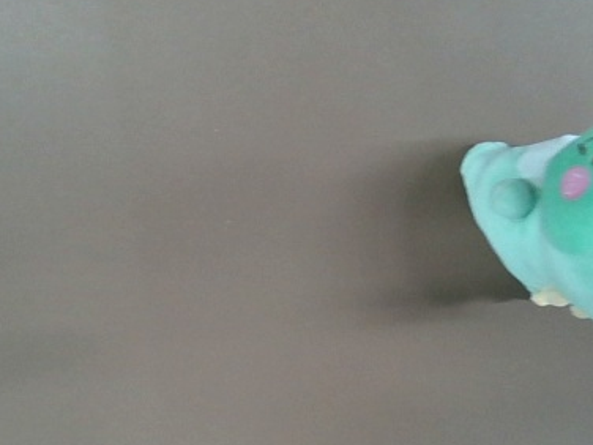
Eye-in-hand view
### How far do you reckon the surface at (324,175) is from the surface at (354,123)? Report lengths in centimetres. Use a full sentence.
The surface at (324,175) and the surface at (354,123) sit about 4.4 cm from each other.

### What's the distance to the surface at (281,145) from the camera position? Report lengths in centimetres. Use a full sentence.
The range from the camera to the surface at (281,145) is 46.1 cm.

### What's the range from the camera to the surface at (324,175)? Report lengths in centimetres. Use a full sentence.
Measured from the camera, the surface at (324,175) is 46.8 cm away.

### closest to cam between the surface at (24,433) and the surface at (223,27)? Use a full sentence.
The nearer to the camera, of the surface at (24,433) and the surface at (223,27), is the surface at (223,27).

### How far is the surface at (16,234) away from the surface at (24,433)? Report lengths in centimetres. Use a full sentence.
The Euclidean distance from the surface at (16,234) to the surface at (24,433) measures 18.0 cm.

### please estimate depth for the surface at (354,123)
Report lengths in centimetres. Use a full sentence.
Seen from the camera, the surface at (354,123) lies at a depth of 46.0 cm.

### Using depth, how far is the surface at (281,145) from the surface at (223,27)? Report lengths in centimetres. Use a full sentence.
The distance of the surface at (281,145) from the surface at (223,27) is about 9.2 cm.

